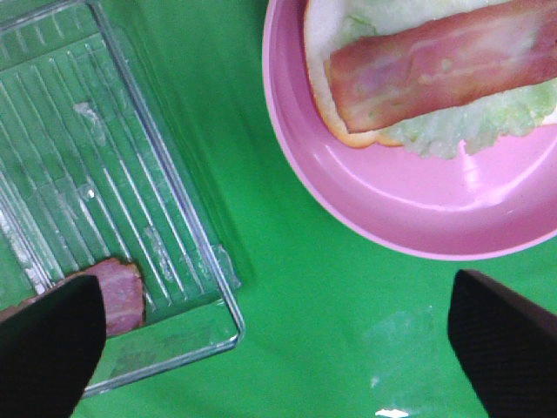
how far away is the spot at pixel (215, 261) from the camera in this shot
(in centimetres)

Approximately 26.5 centimetres.

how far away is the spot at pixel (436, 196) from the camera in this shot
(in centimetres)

Approximately 25.5 centimetres.

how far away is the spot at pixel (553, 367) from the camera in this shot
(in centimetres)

Approximately 8.1 centimetres.

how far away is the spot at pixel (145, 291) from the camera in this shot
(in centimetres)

Approximately 27.1 centimetres.

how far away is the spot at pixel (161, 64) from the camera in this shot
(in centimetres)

Approximately 24.3 centimetres.

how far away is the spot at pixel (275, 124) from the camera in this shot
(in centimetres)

Approximately 21.8 centimetres.

